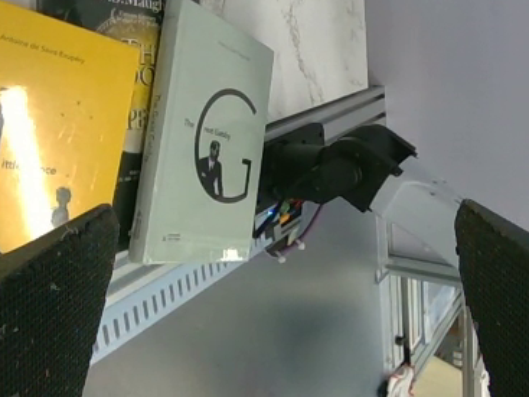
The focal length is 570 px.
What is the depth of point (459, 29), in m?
0.790
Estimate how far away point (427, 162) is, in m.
0.869
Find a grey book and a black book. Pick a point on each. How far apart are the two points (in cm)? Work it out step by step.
Grey book: at (209, 106), depth ≈ 49.3 cm
Black book: at (116, 5), depth ≈ 42.6 cm
Gap in the image plane ≈ 9.5 cm
Depth gap = 49.3 - 42.6 = 6.7 cm
Distance = √(gap in the image plane² + depth gap²) = √(9.5² + 6.7²) = 11.6 cm
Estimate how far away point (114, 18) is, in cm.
42.6
